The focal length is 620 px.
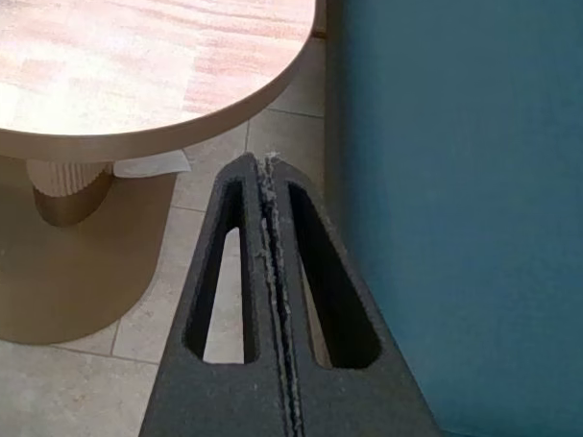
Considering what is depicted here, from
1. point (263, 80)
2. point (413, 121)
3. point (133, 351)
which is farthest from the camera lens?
point (133, 351)

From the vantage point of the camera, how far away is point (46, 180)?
0.991 m

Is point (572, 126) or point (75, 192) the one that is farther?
point (75, 192)

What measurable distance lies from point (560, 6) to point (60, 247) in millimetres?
935

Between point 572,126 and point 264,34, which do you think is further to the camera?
point 572,126

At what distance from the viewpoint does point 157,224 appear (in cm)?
112.3

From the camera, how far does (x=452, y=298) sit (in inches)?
26.64

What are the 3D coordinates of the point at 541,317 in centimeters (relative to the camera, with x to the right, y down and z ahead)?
(25.6, 10.3, 68.7)

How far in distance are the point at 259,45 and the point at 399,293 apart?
0.377 meters

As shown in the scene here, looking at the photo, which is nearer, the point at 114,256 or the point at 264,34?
the point at 264,34

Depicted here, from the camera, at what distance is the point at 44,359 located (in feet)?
3.086

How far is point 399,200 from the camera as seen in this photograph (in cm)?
74.9

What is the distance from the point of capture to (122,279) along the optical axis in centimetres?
104.1

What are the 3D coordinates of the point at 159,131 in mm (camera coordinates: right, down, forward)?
(-67, -44, 308)

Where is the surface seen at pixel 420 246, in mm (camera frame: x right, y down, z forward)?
(138, 30, 712)

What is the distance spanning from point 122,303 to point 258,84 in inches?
29.75

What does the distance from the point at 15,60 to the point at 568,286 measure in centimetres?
62.1

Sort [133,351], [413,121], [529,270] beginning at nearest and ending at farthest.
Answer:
[529,270]
[413,121]
[133,351]

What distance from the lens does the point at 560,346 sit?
2.198ft

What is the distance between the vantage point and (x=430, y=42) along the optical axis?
94.9 cm

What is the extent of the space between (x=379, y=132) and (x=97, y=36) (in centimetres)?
52.3

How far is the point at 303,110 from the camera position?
139.3 cm

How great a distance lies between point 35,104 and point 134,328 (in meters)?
0.764
